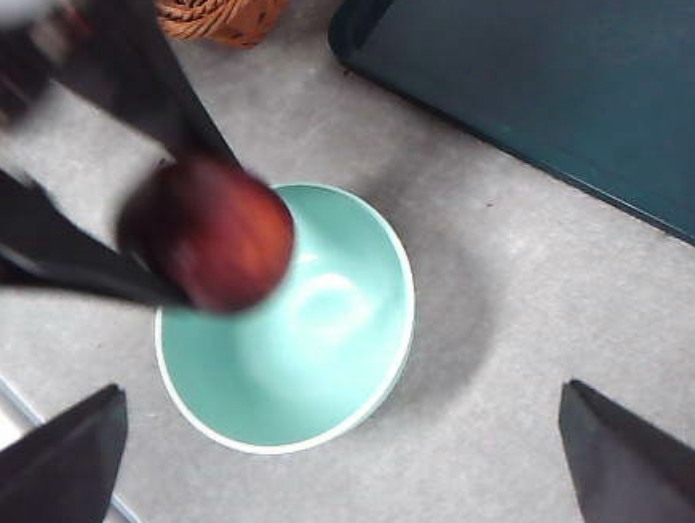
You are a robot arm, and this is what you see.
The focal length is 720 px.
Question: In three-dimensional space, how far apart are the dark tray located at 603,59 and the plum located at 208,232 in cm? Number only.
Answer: 23.7

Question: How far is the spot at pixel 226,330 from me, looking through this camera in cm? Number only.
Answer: 35.9

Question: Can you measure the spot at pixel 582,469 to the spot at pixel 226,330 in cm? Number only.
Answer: 26.4

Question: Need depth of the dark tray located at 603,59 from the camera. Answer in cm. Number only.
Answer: 35.9

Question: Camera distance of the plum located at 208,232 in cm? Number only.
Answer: 22.3

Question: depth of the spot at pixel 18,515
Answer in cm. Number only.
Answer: 9.0

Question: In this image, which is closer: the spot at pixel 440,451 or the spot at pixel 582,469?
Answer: spot at pixel 582,469

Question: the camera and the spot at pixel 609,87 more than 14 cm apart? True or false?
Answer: True

